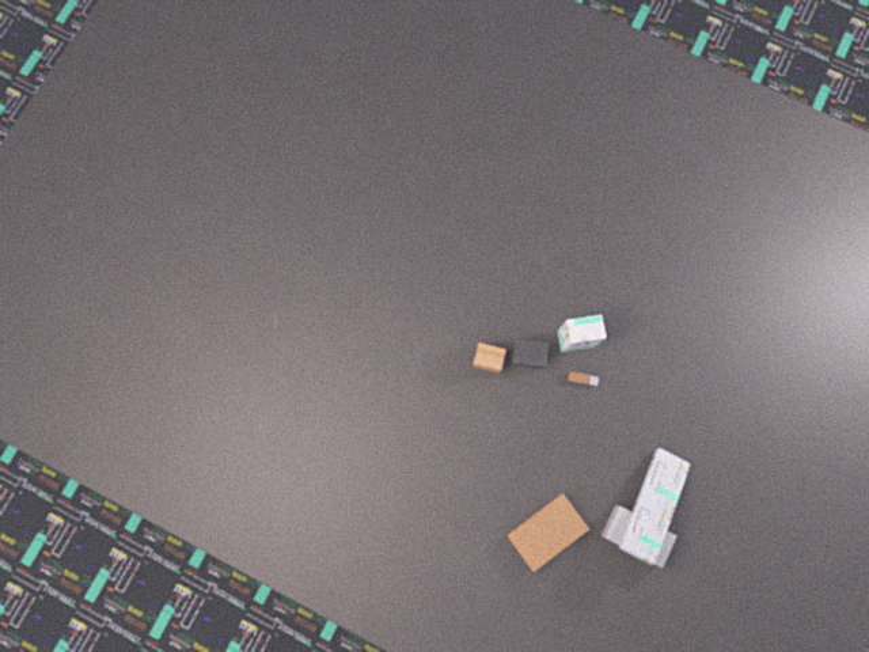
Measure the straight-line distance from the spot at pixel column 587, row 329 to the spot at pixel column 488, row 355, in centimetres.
14.9
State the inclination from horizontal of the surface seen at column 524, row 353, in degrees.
0
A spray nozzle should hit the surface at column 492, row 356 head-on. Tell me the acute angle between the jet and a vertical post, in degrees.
0
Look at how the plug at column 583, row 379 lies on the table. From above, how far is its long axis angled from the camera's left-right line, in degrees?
11
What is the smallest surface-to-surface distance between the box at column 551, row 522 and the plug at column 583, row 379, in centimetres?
16.6
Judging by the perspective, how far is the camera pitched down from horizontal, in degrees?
78
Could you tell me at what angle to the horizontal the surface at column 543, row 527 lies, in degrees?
0
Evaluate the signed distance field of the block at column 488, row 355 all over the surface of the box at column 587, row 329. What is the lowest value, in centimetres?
8.8
